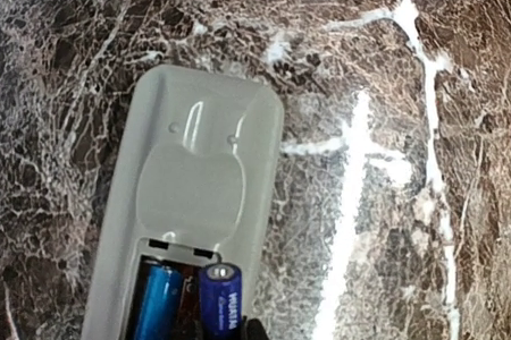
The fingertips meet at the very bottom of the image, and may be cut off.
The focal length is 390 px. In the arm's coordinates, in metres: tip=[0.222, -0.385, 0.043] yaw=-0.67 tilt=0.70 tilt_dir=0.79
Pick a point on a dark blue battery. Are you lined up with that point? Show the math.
Dark blue battery: pixel (219, 280)
Spot straight below the gripper: (223, 335)
Error right in the picture ≈ -0.002 m
Error up in the picture ≈ 0.017 m
Picture right, in the arm's axes = (cos(yaw), sin(yaw)) = (cos(-0.67), sin(-0.67)) = (0.784, -0.621)
Picture up, in the arm's axes = (-sin(yaw), cos(yaw)) = (0.621, 0.784)
Move = error right * picture right + error up * picture up = -0.002 * (0.784, -0.621) + 0.017 * (0.621, 0.784) = (0.009, 0.015) m
Target = tip + move = (0.222, -0.385) + (0.009, 0.015) = (0.231, -0.370) m
Distance to move = sqrt(0.009^2 + 0.015^2) = 0.017 m
Lined up (within 0.02 m)? 0.017 < 0.02, so yes
